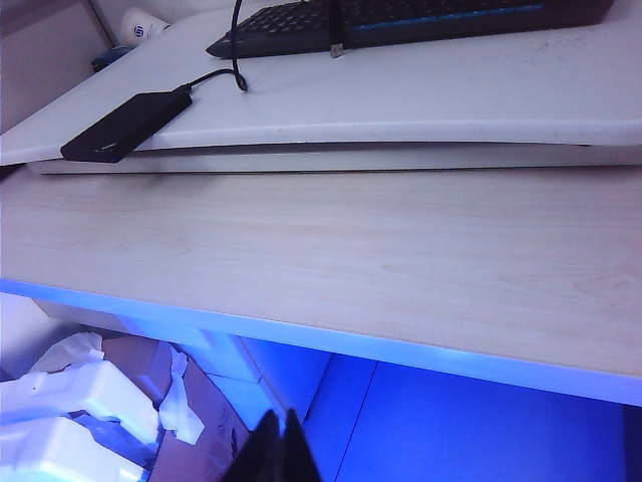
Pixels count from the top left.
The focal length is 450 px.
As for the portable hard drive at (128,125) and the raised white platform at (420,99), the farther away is the portable hard drive.
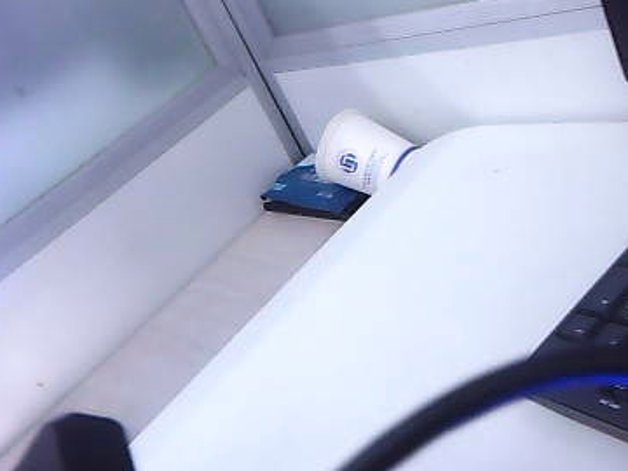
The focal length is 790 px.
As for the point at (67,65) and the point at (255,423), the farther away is the point at (67,65).
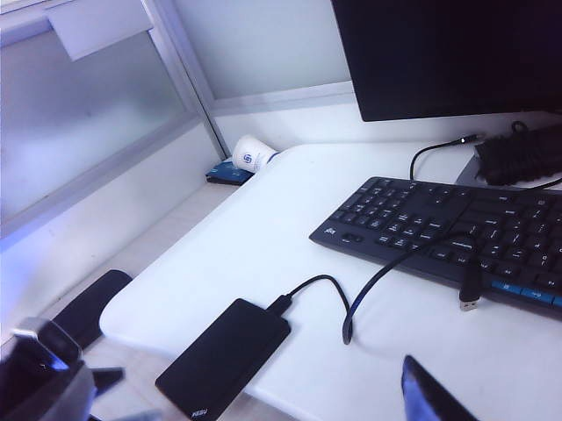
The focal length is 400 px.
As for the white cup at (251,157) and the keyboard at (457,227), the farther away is the white cup.
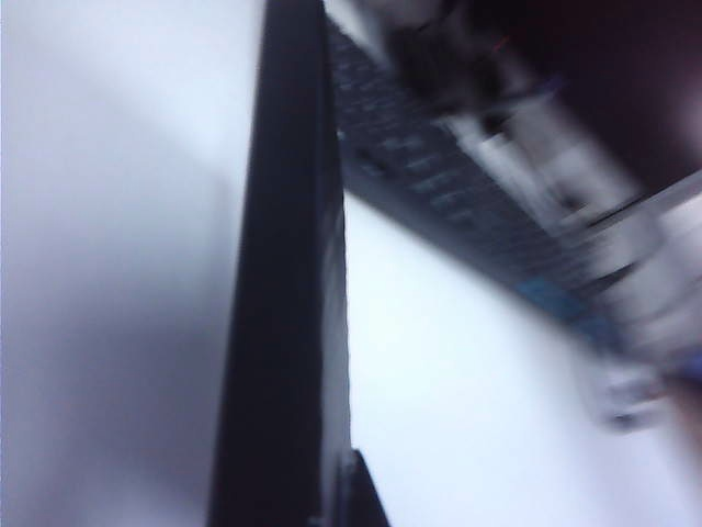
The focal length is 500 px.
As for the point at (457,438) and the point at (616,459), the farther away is the point at (616,459).
